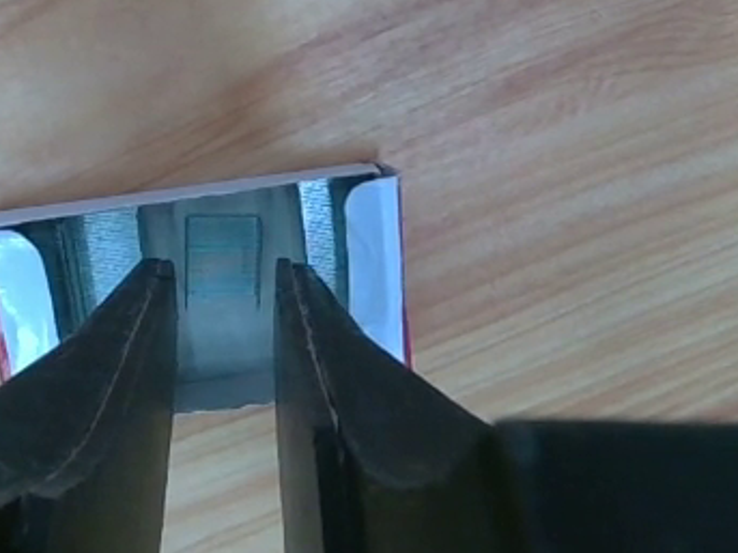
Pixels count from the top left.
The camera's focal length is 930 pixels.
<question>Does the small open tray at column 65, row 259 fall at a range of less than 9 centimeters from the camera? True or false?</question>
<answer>False.</answer>
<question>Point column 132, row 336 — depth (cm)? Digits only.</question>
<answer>11.1</answer>
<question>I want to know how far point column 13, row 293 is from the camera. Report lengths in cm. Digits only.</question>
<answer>14.3</answer>
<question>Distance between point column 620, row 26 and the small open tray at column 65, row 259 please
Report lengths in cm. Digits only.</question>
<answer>9.9</answer>
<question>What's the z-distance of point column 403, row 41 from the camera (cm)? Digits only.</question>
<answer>15.0</answer>
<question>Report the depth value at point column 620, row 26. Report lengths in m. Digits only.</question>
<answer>0.156</answer>
